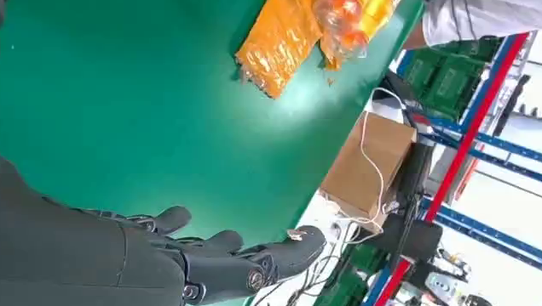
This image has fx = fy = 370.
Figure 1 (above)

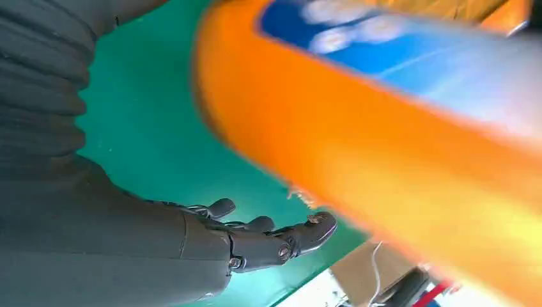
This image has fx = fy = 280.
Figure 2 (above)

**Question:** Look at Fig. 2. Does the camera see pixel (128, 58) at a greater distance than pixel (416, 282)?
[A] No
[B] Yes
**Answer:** A

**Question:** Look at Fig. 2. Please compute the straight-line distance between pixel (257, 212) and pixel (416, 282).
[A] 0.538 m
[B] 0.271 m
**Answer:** A

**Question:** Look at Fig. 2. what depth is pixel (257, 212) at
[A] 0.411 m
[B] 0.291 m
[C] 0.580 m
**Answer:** A

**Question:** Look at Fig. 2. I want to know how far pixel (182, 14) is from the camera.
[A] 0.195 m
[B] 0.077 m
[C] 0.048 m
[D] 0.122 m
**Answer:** A

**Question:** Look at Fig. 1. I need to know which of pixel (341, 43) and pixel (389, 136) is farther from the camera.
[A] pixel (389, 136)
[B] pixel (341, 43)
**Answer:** A

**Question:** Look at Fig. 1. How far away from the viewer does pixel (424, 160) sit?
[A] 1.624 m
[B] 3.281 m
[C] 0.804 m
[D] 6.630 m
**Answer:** C

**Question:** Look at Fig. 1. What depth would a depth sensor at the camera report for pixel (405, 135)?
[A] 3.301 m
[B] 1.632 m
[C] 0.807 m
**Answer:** C

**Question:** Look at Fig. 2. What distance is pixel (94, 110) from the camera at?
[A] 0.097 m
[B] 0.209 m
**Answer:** B

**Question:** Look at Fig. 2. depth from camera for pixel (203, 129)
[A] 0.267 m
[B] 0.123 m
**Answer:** A

